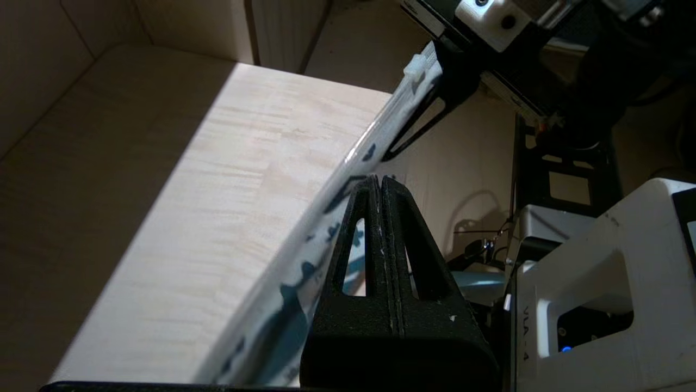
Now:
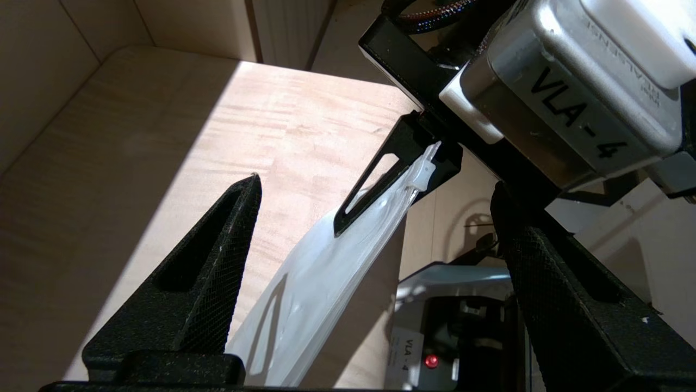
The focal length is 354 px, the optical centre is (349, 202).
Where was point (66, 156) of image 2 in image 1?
[58, 153]
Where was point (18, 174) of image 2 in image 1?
[7, 170]
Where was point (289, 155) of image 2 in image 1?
[284, 159]
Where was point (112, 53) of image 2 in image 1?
[107, 49]
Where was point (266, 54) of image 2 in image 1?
[262, 57]
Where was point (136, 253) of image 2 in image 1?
[128, 254]
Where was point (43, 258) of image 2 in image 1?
[32, 257]
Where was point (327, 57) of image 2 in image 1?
[322, 61]
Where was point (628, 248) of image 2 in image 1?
[613, 260]
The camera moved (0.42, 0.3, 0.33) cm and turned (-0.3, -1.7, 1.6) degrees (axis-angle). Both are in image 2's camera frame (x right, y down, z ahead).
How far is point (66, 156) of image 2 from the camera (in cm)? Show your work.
Match in image 1: (58, 153)
Lens distortion: small
Without the rotation = (58, 153) rotated by (0.3, 1.7, -1.6) degrees = (74, 160)
Disparity in x = 74 - 66 = 8 px, too small to triangulate
Depth ≈ 32.3 cm
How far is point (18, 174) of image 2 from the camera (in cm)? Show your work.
Match in image 1: (7, 170)
Lens distortion: small
Without the rotation = (7, 170) rotated by (0.3, 1.7, -1.6) degrees = (26, 178)
Disparity in x = 26 - 18 = 8 px, too small to triangulate
Depth ≈ 31.0 cm
